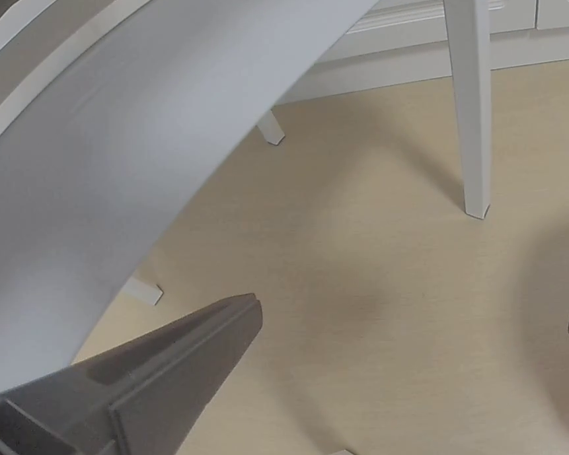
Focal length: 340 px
Question: So how far away from us is the point at x=433, y=271 in this picture (m)?
Answer: 0.389

Question: I need to know which is nearer the camera, the point at x=433, y=224 or the point at x=426, y=395.
Answer: point at x=426, y=395

Question: From the camera's point of view, is the point at x=325, y=414 more than 0.2 metres away? (Y/N)
Answer: Y

Question: What is the depth value of the point at x=281, y=224 (m)?
Answer: 0.524

Question: Is the point at x=253, y=25 more than 0.04 metres from where the picture was taken? (Y/N)
Answer: Y

